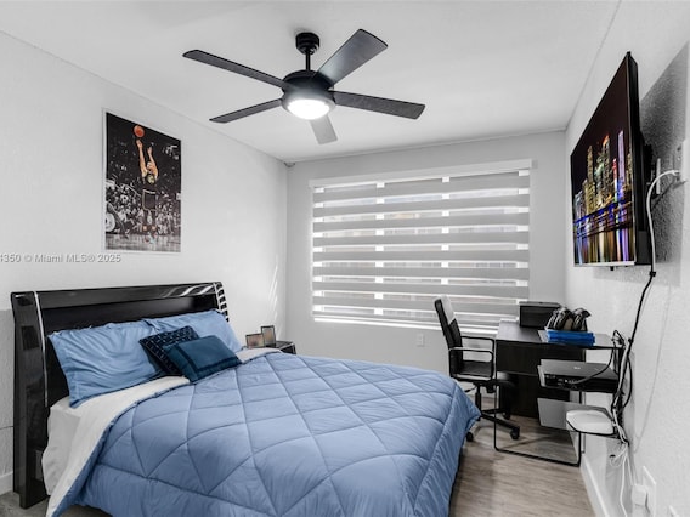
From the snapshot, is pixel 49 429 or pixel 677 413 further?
pixel 49 429

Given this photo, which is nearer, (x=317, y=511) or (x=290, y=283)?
(x=317, y=511)

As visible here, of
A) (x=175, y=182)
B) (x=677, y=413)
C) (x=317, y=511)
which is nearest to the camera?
(x=677, y=413)

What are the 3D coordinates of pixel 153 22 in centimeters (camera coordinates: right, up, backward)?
(-101, 125, -217)

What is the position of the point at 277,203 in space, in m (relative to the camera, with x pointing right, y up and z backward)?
(-0.78, 0.65, -4.78)

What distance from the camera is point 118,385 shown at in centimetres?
237

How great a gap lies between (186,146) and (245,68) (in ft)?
6.04

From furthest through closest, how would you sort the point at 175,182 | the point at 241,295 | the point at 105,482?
the point at 241,295, the point at 175,182, the point at 105,482

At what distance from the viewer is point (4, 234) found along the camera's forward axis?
7.65ft

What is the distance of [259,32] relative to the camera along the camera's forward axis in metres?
2.24

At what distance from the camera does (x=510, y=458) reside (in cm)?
275

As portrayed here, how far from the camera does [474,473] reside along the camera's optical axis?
100 inches

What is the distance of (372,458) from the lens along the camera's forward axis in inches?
63.0

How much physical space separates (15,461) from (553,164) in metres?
4.52

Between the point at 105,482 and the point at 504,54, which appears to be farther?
the point at 504,54

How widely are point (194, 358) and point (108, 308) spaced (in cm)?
71

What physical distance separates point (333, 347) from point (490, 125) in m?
2.84

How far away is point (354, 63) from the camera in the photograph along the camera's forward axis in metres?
1.88

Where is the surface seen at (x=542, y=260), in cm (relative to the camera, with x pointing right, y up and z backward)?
(186, -2, -380)

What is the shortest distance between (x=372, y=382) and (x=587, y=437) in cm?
141

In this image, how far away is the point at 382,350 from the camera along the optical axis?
444 cm

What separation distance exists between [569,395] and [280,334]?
3047mm

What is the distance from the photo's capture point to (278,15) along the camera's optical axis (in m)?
2.09
